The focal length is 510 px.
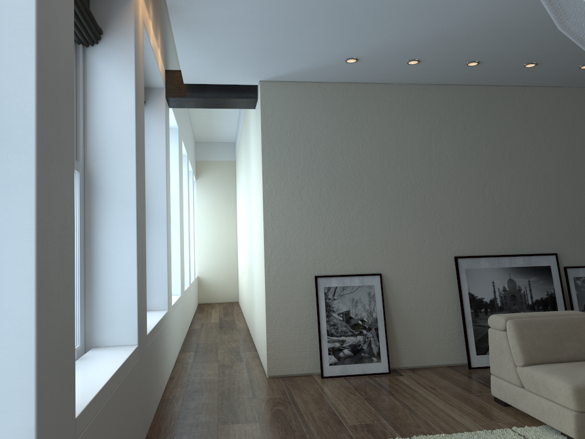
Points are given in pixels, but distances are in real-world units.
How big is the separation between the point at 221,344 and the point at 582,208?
4.72m

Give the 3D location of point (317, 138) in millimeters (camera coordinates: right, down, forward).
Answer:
(257, -843, 5246)

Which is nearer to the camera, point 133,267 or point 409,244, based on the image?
point 133,267

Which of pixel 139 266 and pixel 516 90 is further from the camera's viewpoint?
pixel 516 90

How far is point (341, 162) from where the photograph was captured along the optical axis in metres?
5.27

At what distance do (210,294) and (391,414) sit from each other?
8.94 meters

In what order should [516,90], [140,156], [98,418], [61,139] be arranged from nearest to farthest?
[61,139], [98,418], [140,156], [516,90]

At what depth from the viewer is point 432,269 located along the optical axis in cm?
534

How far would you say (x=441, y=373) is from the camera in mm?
4993

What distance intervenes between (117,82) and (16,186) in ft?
6.76

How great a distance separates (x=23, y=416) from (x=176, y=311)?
15.8 feet

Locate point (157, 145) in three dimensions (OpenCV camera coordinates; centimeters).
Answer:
(-140, -77, 529)

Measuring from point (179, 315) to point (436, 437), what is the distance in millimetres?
4030

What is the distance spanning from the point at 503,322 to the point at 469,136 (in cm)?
235

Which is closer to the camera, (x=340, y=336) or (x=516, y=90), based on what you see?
(x=340, y=336)

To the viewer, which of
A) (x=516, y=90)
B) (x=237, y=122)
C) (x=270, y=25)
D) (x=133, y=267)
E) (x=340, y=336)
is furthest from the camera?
(x=237, y=122)

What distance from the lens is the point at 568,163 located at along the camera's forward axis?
18.5 feet

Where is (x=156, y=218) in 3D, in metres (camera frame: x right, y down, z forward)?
(-1.40, -0.01, 5.25)

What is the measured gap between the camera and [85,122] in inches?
130

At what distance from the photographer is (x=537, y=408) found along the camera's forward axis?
136 inches

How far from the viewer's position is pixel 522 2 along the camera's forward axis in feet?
12.0

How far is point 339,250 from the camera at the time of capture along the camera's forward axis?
521 centimetres

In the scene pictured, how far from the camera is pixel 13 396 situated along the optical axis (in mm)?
1448
